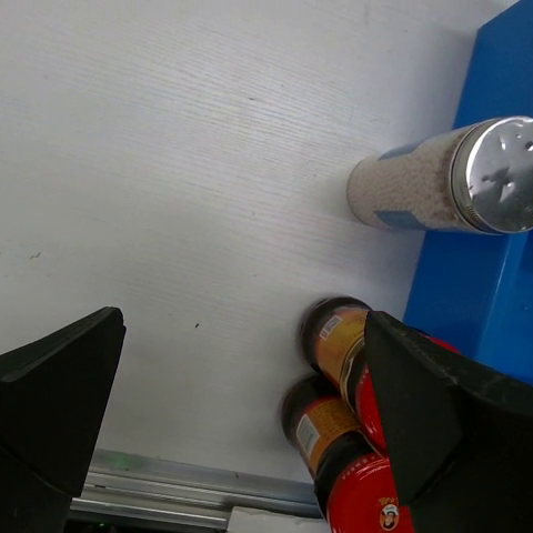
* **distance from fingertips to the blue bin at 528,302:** 13.7 in
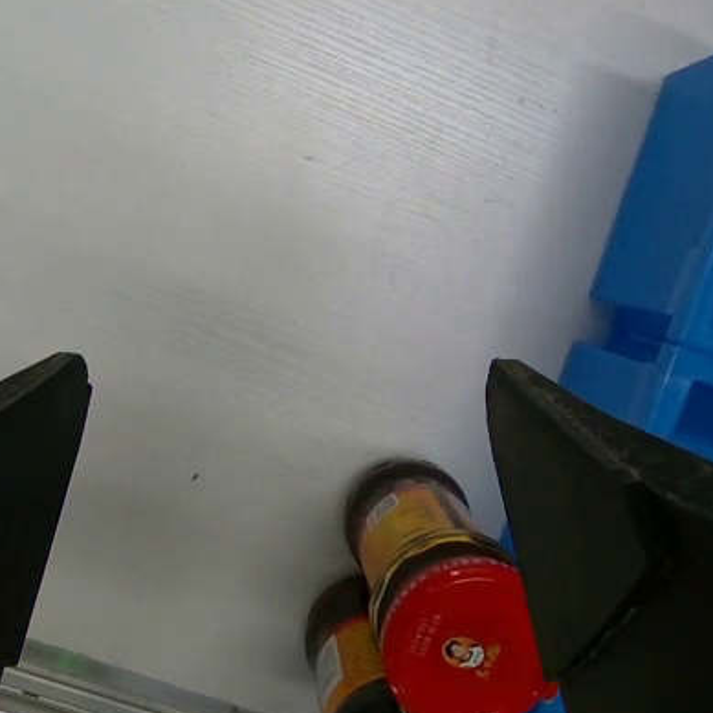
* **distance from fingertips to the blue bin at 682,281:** 8.4 in
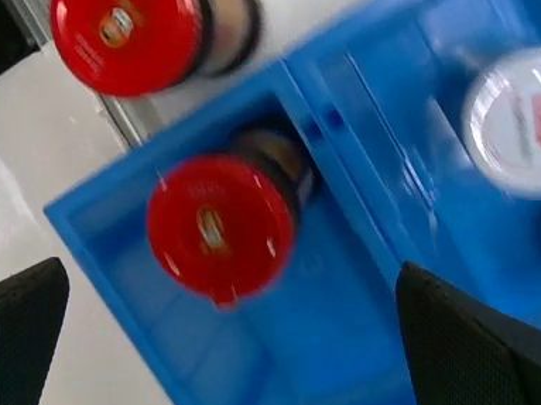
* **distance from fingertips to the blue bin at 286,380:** 11.4 in
